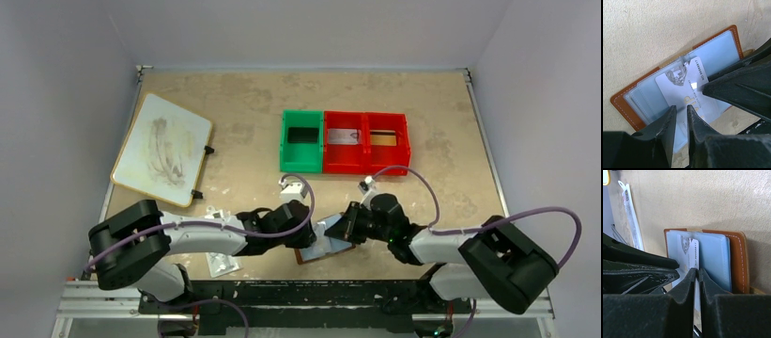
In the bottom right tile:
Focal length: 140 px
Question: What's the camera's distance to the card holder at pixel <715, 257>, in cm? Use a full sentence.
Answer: The camera is separated from the card holder at pixel <715, 257> by 11.4 centimeters.

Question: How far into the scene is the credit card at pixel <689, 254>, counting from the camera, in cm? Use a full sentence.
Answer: The depth of the credit card at pixel <689, 254> is 15.4 centimeters.

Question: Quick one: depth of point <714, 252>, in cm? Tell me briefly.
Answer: Measured from the camera, point <714, 252> is 11.3 centimeters away.

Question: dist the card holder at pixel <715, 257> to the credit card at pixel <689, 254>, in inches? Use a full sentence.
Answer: The real-world distance between the card holder at pixel <715, 257> and the credit card at pixel <689, 254> is approximately 1.8 inches.

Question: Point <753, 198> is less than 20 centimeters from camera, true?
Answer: Yes.

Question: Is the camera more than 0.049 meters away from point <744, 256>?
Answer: Yes.

